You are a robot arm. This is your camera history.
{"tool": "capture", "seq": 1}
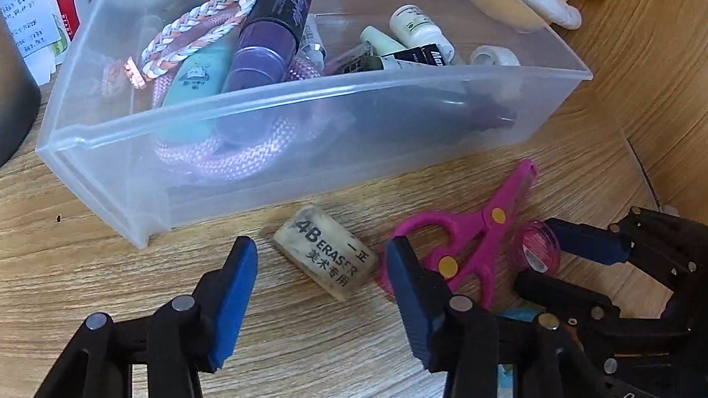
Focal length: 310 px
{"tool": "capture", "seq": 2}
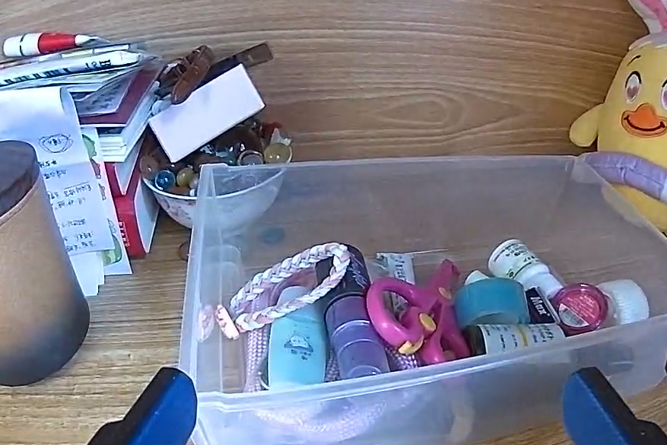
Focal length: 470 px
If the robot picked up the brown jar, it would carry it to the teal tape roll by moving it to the right in the frame.
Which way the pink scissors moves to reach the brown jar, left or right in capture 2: left.
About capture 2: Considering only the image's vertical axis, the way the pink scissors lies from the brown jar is down.
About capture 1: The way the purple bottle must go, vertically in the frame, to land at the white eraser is down.
